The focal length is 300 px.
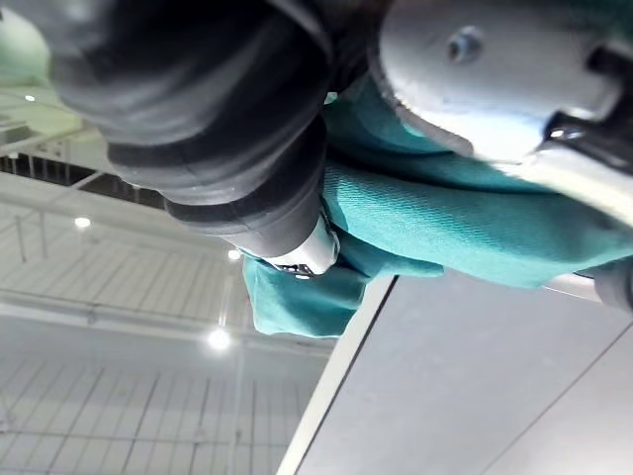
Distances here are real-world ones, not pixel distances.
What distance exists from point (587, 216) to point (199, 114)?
0.094m

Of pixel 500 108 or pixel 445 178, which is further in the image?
pixel 445 178

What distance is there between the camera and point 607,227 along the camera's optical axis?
7.7 cm

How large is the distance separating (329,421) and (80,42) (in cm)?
83.6

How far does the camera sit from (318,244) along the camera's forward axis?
0.092 metres

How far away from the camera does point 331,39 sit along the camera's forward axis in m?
0.060

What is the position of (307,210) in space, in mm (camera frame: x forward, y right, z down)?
(75, 0, -9)

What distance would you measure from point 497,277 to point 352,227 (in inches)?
1.76

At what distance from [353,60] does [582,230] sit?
0.236 ft

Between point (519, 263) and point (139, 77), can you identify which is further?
point (519, 263)

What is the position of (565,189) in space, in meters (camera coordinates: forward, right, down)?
(0.061, 0.052, -0.012)

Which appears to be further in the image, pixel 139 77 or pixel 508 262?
pixel 508 262

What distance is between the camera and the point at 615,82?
56 mm

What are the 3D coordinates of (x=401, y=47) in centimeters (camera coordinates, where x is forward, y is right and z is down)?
(5.6, 1.7, -3.8)

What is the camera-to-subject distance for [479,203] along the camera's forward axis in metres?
0.079

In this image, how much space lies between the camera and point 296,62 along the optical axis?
0.188ft

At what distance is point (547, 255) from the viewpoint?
8.1 centimetres

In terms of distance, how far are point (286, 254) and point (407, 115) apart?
4.9 centimetres

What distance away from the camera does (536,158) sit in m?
0.059

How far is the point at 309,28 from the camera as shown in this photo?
0.057m

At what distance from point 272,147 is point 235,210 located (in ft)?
0.052
